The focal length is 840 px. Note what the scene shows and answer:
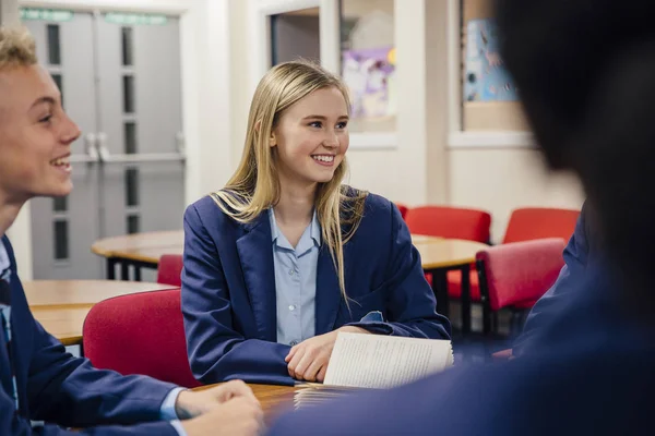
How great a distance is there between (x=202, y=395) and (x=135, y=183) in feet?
23.7

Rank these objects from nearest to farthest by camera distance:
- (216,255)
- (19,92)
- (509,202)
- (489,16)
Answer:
(489,16) < (19,92) < (216,255) < (509,202)

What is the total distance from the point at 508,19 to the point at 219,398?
125cm

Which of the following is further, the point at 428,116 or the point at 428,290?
the point at 428,116

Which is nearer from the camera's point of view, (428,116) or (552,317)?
(552,317)

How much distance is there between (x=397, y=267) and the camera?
2250mm

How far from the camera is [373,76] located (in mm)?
7199

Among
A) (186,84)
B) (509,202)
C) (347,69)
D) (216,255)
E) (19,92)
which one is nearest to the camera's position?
(19,92)

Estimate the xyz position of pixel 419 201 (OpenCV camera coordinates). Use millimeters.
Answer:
(723, -133, 6574)

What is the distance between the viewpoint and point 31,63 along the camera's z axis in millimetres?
1426

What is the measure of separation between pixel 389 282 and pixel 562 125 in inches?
73.8

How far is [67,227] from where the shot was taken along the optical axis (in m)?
8.16

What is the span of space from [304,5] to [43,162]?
6.87 meters

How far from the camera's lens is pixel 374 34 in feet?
23.4

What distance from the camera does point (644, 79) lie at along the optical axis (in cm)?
35

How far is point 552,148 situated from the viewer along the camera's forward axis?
38 centimetres

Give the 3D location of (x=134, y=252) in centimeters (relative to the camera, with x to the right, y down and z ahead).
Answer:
(-112, 20, 486)

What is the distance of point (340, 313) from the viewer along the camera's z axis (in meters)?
2.17

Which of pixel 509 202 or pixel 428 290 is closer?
pixel 428 290

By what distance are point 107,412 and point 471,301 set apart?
362 centimetres

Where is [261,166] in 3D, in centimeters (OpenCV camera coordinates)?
(-18, -14, 230)

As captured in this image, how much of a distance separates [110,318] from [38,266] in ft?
20.5

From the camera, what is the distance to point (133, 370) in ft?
7.34
